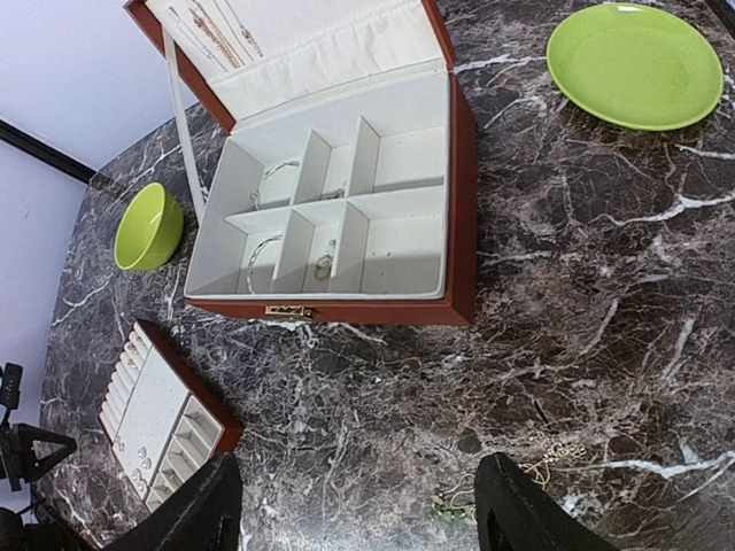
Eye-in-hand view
Where, right or left, would the lime-green plate near (x=632, y=63) be in a top-bottom flipped copy of the picture?
Answer: right
If this photo were flipped left-to-right, on which side would the cream-lined tray near (x=164, y=424) appear, right or left?
Answer: right
